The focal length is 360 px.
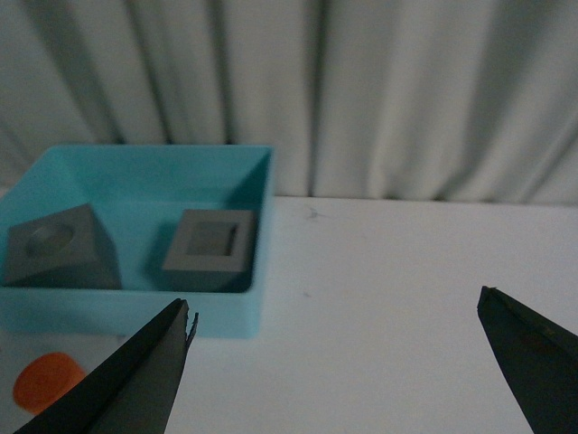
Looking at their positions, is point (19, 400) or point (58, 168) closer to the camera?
point (19, 400)

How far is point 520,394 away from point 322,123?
0.41 meters

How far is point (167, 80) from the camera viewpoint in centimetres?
42.5

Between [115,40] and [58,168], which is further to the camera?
[58,168]

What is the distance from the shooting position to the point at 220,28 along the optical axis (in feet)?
1.26

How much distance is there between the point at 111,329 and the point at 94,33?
0.32m

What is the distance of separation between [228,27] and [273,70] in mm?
68

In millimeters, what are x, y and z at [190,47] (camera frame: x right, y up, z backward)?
(-109, 190, -391)

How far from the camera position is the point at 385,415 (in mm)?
347

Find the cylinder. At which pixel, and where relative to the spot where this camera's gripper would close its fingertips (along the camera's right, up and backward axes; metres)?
[48, 381], offset (-0.206, -0.109, -0.192)

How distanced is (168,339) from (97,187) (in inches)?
21.13

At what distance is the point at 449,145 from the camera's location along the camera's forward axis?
482mm

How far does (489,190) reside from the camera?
531mm

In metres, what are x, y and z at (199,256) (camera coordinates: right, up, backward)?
(-0.096, -0.037, -0.381)

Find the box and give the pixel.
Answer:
(136, 312)

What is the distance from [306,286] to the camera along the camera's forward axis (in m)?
0.45

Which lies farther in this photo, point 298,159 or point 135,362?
point 298,159

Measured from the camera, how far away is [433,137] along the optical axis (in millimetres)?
470

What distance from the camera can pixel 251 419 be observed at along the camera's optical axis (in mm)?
347
